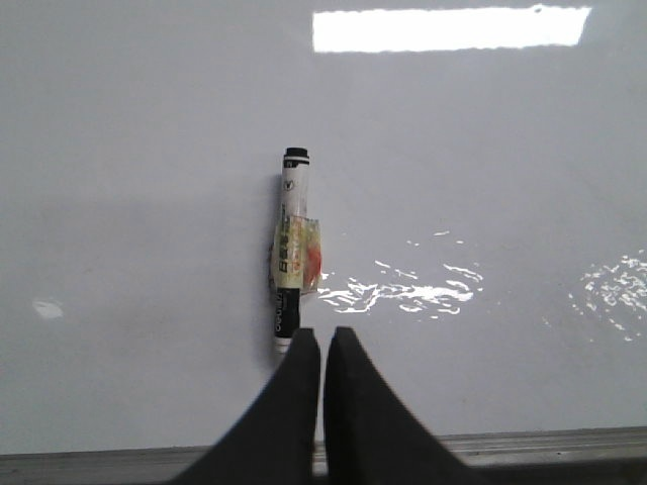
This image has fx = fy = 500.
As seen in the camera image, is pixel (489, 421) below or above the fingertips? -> below
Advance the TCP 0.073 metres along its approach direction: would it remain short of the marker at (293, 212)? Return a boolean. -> true
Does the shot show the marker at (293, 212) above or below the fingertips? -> above
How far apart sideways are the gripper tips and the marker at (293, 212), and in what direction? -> left: 0.014 metres
